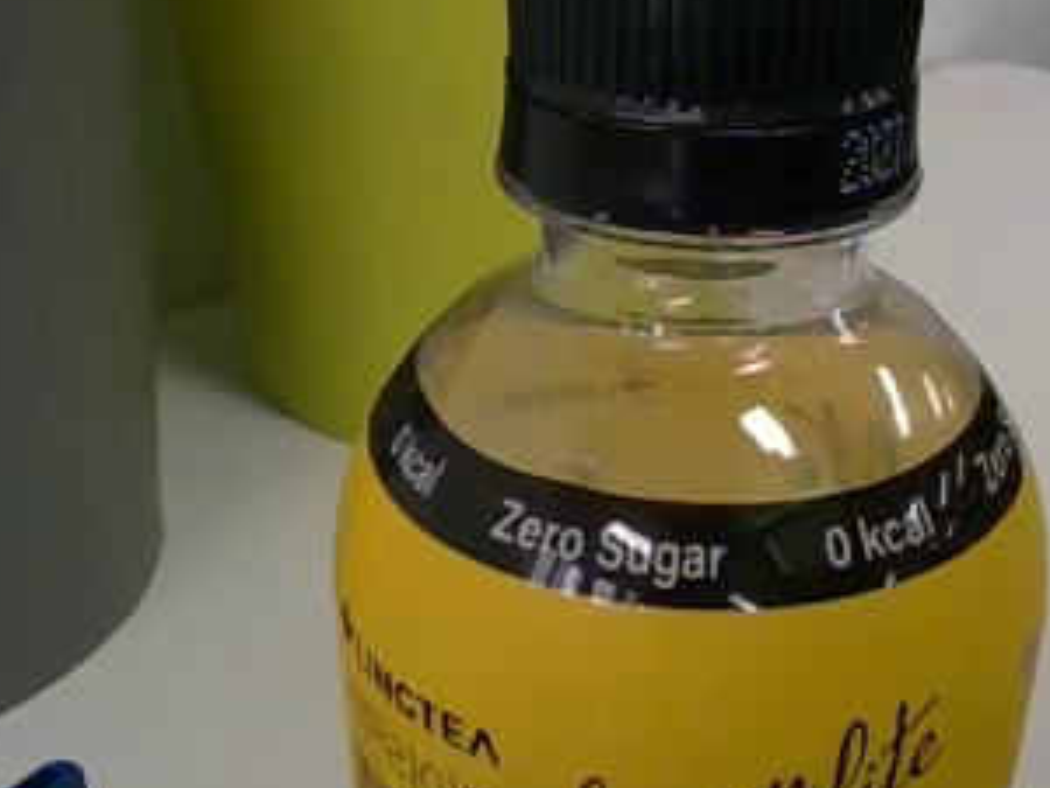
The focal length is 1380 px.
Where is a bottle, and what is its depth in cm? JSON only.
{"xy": [687, 646], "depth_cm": 9.7}
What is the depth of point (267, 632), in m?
0.353
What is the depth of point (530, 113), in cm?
9.9
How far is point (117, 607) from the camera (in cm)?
35.3
